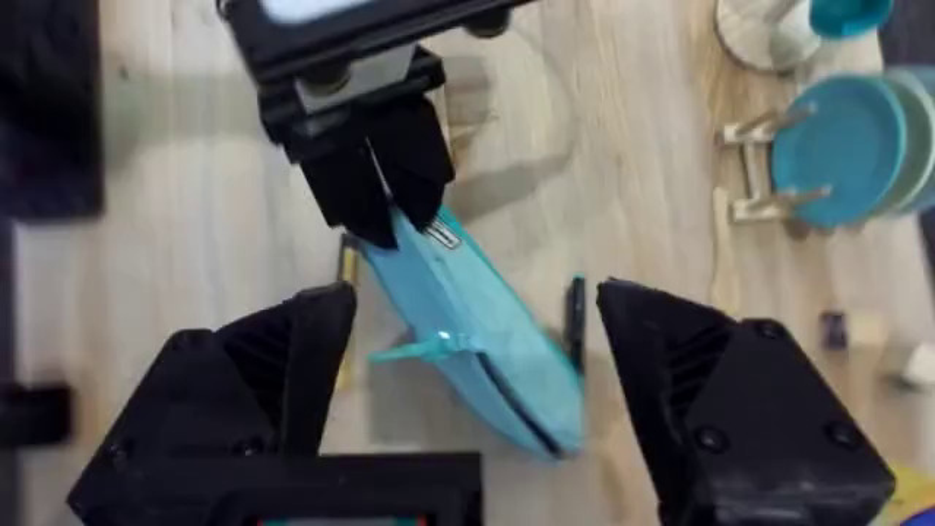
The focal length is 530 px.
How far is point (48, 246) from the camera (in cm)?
43.4
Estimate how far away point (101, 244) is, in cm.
43.7
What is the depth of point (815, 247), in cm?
46.7
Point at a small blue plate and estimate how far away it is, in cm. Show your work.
Pixel: (839, 152)
Edges: (803, 219), (877, 80)
Apparent size = sqrt((877 - 803)^2 + (219 - 80)^2) = 157 px
Actual size ≈ 11.1 cm
Depth = focal length * actual size / apparent size = 530 * 11.1 / 157 = 37.5 cm
